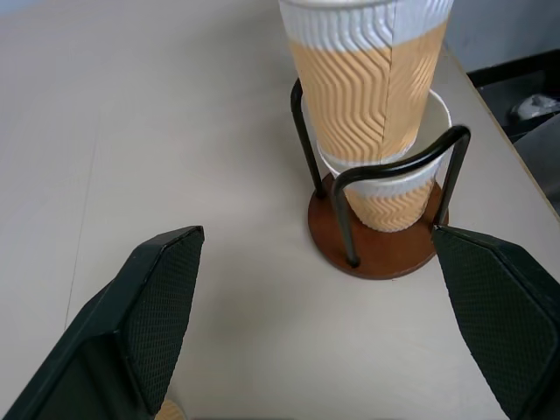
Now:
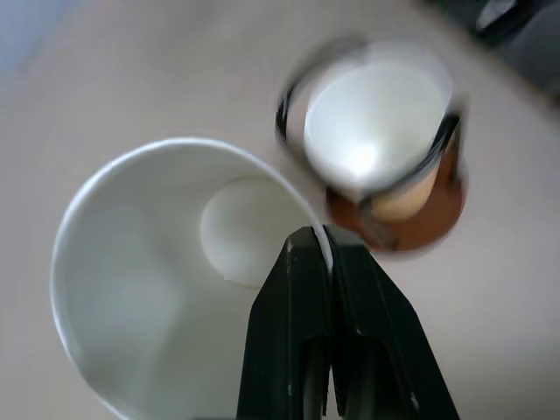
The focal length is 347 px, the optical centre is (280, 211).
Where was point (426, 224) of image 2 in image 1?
[392, 257]
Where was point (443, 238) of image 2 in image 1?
[403, 276]
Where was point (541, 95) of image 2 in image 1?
[530, 181]
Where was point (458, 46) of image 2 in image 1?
[473, 116]
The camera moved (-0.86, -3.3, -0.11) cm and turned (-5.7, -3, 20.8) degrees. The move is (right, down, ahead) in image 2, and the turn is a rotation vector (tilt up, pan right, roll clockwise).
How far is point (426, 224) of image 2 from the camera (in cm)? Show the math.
In image 1: (392, 257)
Lens distortion: small
Without the rotation = (392, 257) rotated by (5.7, 3, -20.8) degrees = (415, 177)
Parallax in y = 177 − 224 = -47 px
Pixels from centre = 177 − 211 = -34 px
Depth = (focal length × move down − pixels from centre × move ahead) ÷ parallax = (347 × (-3.3) − (-34) × (-0.11)) ÷ (-47) = (-1145.1 − 3.74) ÷ (-47) = -1148.84 ÷ (-47) = 24.4 cm
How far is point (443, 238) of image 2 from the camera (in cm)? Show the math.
In image 1: (403, 276)
Lens distortion: small
Without the rotation = (403, 276) rotated by (5.7, 3, -20.8) degrees = (432, 191)
Parallax in y = 191 − 238 = -47 px
Pixels from centre = 191 − 211 = -20 px
Depth = (focal length × move down − pixels from centre × move ahead) ÷ parallax = (347 × (-3.3) − (-20) × (-0.11)) ÷ (-47) = (-1145.1 − 2.2) ÷ (-47) = -1147.3 ÷ (-47) = 24.4 cm
